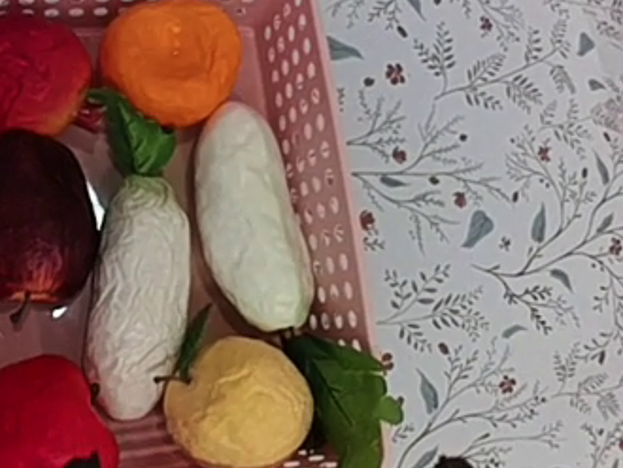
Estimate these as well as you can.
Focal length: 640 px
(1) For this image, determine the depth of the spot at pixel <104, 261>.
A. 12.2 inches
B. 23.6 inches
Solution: A
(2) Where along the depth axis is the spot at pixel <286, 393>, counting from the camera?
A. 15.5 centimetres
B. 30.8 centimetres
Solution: B
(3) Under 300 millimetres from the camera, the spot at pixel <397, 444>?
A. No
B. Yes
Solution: A
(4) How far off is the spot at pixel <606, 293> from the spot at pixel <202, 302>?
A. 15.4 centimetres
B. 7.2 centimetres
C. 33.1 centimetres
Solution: C
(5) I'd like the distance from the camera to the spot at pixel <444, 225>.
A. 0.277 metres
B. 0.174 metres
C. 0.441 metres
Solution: C
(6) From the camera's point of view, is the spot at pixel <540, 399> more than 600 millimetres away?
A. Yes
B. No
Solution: B
